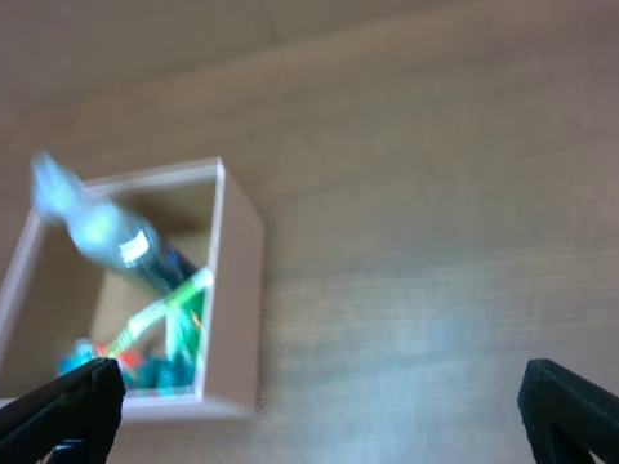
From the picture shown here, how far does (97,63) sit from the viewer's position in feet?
1.996

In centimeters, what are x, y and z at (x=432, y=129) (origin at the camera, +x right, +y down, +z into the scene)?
(13.4, -11.1, 45.1)

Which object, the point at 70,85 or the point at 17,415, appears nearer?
the point at 17,415

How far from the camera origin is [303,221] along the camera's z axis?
1.420 ft

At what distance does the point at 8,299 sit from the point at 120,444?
0.155m

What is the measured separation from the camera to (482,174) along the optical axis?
409 millimetres

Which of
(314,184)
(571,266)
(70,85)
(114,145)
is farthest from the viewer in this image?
(70,85)

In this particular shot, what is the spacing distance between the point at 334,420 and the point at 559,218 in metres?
0.261

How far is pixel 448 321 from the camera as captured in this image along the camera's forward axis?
0.348m

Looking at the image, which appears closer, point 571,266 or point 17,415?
point 17,415

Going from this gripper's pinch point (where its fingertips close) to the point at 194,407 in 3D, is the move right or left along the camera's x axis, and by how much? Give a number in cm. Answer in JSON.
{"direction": "left", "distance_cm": 8.2}

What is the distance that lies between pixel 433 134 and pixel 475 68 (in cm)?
10.8

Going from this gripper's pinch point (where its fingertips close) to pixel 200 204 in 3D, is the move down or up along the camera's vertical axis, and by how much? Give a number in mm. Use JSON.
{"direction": "up", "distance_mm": 61}

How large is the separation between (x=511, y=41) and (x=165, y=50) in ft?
1.497

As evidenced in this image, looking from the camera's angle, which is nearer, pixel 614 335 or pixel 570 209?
pixel 614 335

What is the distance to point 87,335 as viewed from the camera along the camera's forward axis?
419mm

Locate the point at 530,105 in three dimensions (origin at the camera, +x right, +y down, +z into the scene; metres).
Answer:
(0.234, -0.134, 0.435)

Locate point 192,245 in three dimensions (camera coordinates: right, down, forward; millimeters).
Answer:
(-125, 14, 450)

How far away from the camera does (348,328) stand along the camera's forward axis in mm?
366

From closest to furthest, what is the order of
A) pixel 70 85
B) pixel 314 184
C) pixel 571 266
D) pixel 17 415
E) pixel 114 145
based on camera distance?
pixel 17 415
pixel 571 266
pixel 314 184
pixel 114 145
pixel 70 85

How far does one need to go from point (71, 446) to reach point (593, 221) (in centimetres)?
40.8

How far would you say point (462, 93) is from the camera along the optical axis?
46.6cm

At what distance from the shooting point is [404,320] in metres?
0.357

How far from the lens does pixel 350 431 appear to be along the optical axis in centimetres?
32.5

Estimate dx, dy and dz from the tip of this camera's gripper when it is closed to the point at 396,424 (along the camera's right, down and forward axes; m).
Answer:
(0.066, 0.114, 0.225)

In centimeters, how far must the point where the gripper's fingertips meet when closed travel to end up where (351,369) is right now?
26.8

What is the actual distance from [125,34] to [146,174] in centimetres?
20.8
